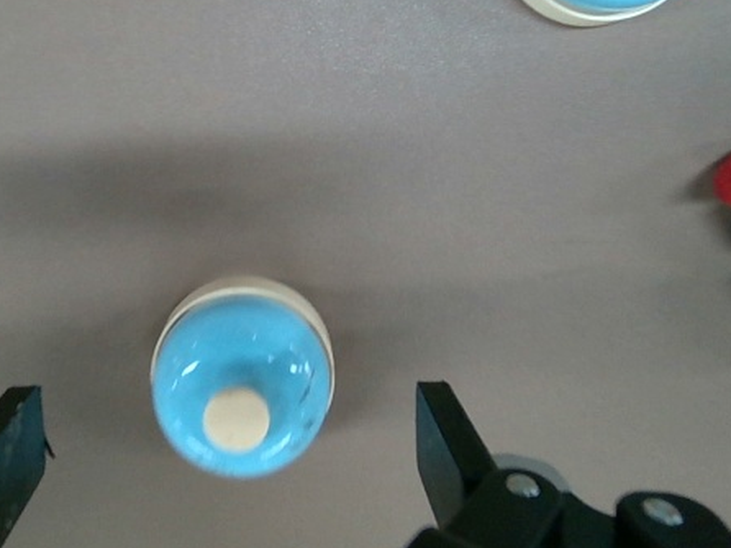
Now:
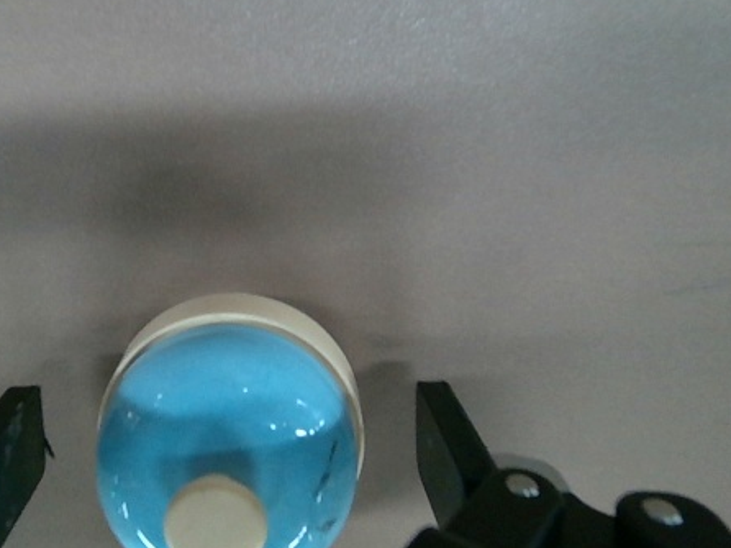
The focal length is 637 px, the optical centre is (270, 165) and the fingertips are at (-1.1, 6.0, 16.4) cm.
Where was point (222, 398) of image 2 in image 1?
[239, 342]
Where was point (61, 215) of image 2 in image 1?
[127, 220]
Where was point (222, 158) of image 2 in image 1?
[237, 182]
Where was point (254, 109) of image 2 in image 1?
[260, 149]
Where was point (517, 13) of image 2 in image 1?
[437, 86]
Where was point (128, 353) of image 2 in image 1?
[174, 315]
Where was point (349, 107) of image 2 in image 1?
[325, 148]
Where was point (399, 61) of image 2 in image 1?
[358, 118]
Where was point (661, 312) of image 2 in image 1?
[539, 288]
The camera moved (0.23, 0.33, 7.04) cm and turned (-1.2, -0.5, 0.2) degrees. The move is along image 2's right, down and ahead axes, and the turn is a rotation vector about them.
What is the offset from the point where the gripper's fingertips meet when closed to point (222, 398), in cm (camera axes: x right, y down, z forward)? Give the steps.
Same point in image 1: (239, 342)
Lens distortion: small
Without the rotation = (239, 342) rotated by (1.2, 0.5, -0.2) degrees = (245, 328)
Disparity in y = 328 - 398 = -70 px
Pixels from centre = 328 - 165 = 163 px
Depth = (focal length * move down - pixels from centre * move ahead) / disparity = (637 * 0.33 - 163 * 7.04) / (-70) = (210.21 - 1147.52) / (-70) = -937.31 / (-70) = 13.4 cm
Right of the camera = (x - centre x) * depth / focal length = (222 - 270) * 13.4 / 637 = -1.0 cm
Down from the camera = (y - centre y) * depth / focal length = (398 - 165) * 13.4 / 637 = 4.9 cm
From the fingertips = (right, down, depth) - fingertips = (-1.0, 4.9, 13.4) - (-1.1, 6.0, 16.4) = (0.1, -1.1, -3.0) cm
Between the fingers? maybe
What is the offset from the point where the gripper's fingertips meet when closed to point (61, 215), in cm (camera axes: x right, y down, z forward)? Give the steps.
Same point in image 1: (127, 220)
Lens distortion: small
Without the rotation = (127, 220) rotated by (1.2, 0.5, -0.2) degrees = (133, 207)
Disparity in x = 133 - 61 = 72 px
Pixels from centre = 133 - 270 = -137 px
Depth = (focal length * move right - pixels from centre * move ahead) / disparity = (637 * 0.23 - (-137) * 7.04) / 72 = (146.51 - (-964.48)) / 72 = 1110.99 / 72 = 15.4 cm
Right of the camera = (x - centre x) * depth / focal length = (61 - 270) * 15.4 / 637 = -5.1 cm
Down from the camera = (y - centre y) * depth / focal length = (215 - 165) * 15.4 / 637 = 1.2 cm
From the fingertips = (right, down, depth) - fingertips = (-5.1, 1.2, 15.4) - (-1.1, 6.0, 16.4) = (-4.0, -4.8, -1.0) cm
Between the fingers? no
